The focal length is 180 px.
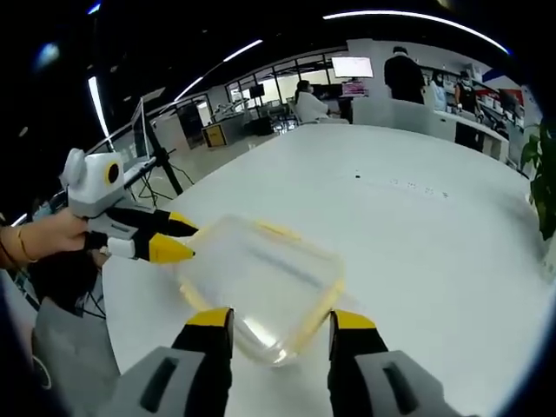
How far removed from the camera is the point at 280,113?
409.6 centimetres

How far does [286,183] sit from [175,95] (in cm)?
612.4

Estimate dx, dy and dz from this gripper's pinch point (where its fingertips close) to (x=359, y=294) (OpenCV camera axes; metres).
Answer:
(0.079, 0.027, 0.054)

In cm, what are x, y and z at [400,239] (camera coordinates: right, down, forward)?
(17.5, 2.5, 22.3)

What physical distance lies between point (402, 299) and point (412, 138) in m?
0.720

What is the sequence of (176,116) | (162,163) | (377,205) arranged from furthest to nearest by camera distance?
(176,116)
(162,163)
(377,205)

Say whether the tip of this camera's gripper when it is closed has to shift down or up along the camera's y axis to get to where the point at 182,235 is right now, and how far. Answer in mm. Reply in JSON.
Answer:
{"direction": "up", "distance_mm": 36}

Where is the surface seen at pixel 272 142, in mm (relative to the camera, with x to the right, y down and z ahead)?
(-30, -354, 764)

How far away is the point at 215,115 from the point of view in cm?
420.3

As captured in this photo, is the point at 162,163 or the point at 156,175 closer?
the point at 162,163

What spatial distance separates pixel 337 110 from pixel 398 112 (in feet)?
10.191

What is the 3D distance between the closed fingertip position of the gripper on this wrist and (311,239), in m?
0.146

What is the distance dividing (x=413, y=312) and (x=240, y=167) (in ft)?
1.970

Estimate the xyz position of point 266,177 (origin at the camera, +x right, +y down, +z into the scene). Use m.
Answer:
(-0.034, -0.117, 0.471)

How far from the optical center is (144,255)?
0.145 meters

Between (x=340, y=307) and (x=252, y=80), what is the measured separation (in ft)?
19.667

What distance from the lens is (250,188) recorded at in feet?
1.444

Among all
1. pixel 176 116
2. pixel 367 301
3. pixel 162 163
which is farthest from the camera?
pixel 176 116

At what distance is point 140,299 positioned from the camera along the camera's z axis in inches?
9.12

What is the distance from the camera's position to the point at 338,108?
10.081ft

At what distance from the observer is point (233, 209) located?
38.0 centimetres

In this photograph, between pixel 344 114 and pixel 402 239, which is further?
pixel 344 114

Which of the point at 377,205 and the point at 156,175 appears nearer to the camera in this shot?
the point at 377,205

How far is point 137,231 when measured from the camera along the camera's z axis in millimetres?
150

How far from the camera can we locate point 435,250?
0.187 metres

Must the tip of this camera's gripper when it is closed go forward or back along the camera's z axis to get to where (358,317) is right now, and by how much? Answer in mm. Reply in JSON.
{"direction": "back", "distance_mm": 38}

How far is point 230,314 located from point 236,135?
15.499 ft
